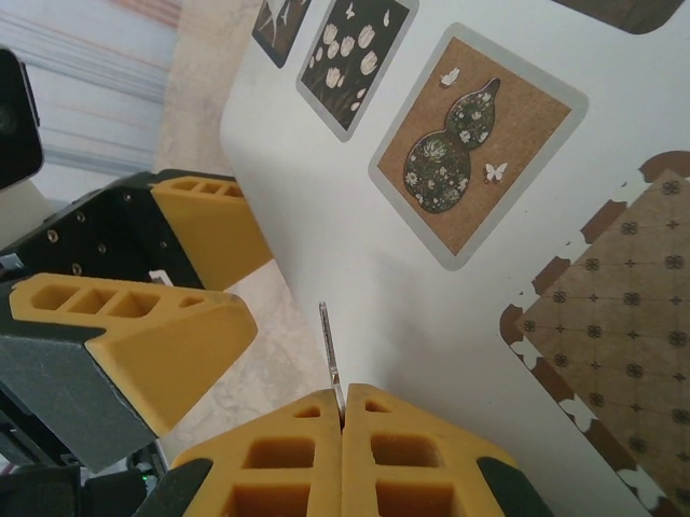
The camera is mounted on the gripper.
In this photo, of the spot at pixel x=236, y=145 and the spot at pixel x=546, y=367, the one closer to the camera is the spot at pixel x=546, y=367.
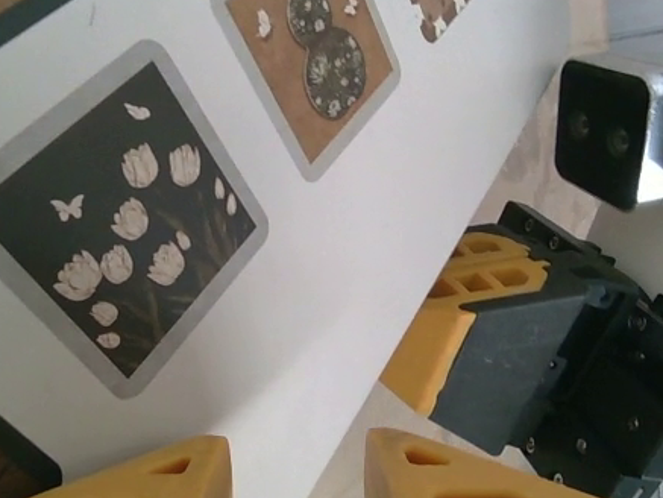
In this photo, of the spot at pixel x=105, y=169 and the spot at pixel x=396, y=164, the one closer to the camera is the spot at pixel x=105, y=169.
